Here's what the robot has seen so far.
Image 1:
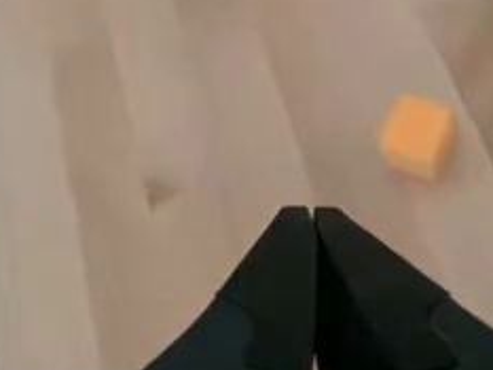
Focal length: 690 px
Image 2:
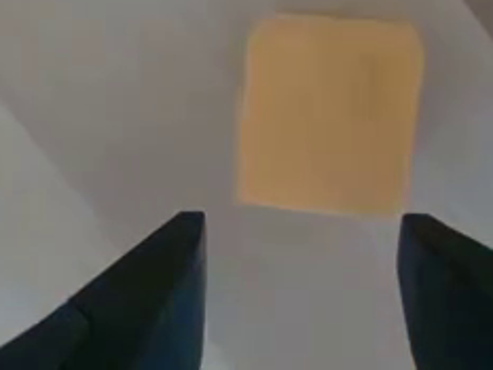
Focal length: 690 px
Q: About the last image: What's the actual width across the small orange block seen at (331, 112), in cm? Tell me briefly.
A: Looks like 3.1 cm.
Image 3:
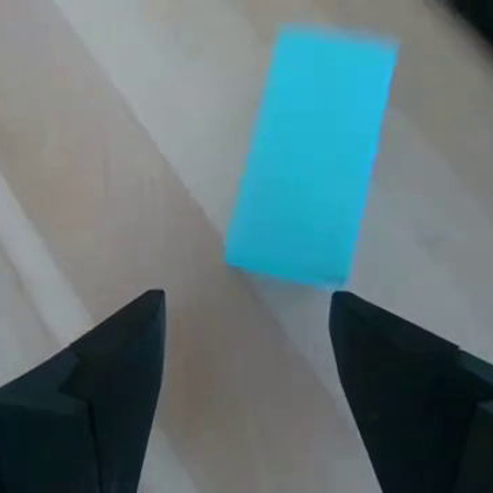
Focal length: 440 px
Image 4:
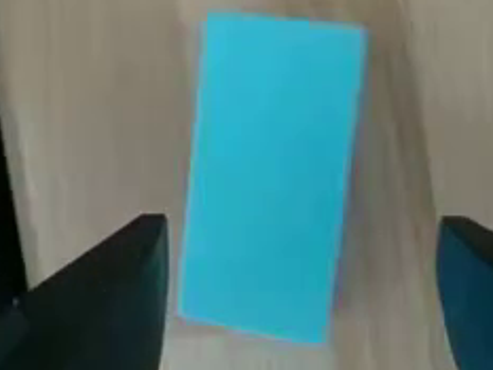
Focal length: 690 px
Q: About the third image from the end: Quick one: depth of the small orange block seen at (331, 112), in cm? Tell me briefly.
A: 11.8 cm from the camera.
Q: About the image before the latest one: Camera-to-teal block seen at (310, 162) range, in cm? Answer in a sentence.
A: That's 10.7 cm.
